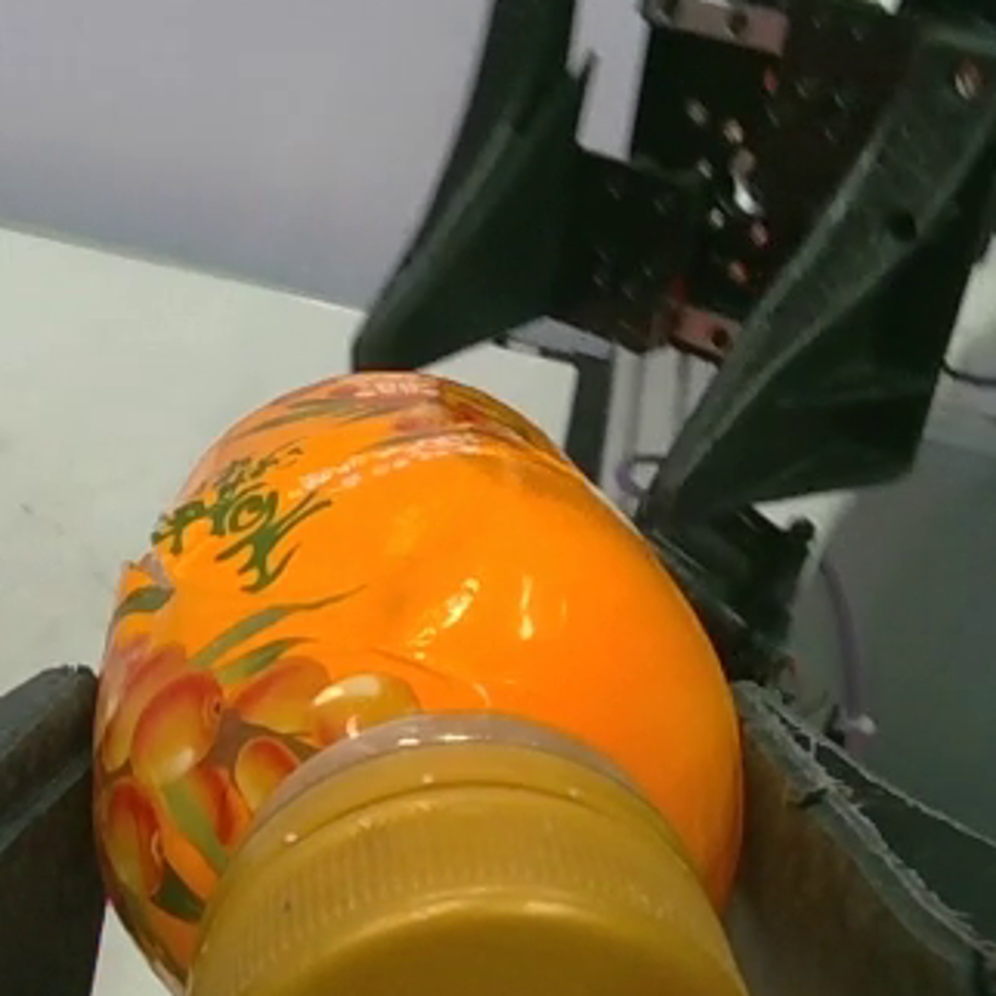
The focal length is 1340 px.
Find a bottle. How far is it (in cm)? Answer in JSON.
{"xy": [419, 750], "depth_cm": 9.6}
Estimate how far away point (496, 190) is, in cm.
33.2
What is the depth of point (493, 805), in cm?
8.8
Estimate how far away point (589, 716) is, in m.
0.110
